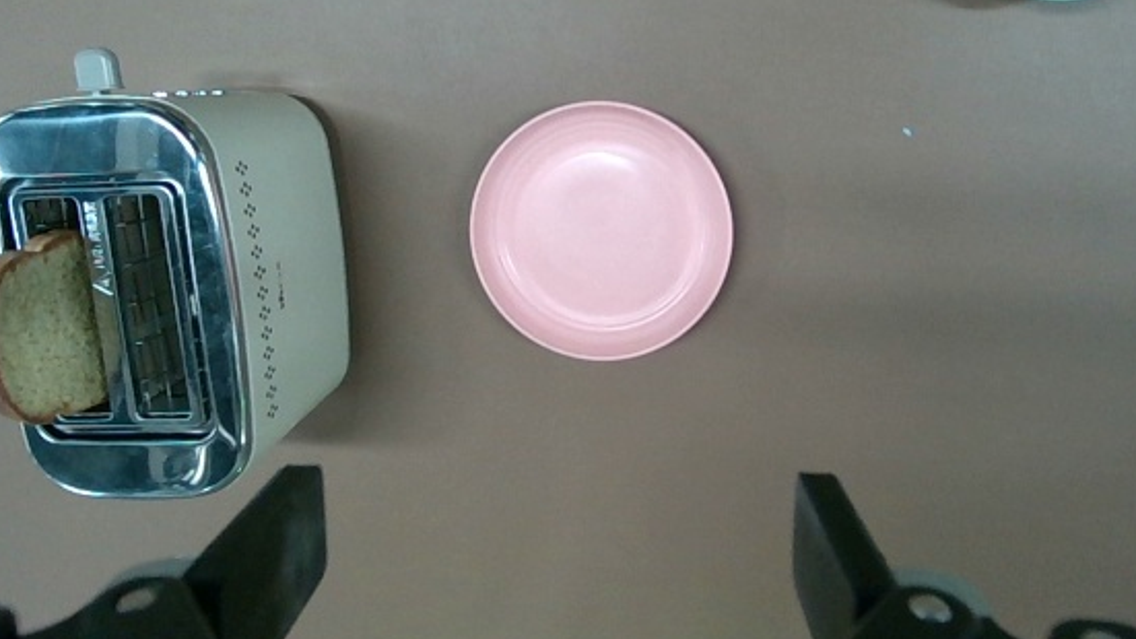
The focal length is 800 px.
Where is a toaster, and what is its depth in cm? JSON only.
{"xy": [198, 194], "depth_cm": 45.9}
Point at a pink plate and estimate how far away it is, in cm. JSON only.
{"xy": [600, 215], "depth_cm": 62.1}
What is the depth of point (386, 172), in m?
0.629
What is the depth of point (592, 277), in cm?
62.9
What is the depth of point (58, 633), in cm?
10.8
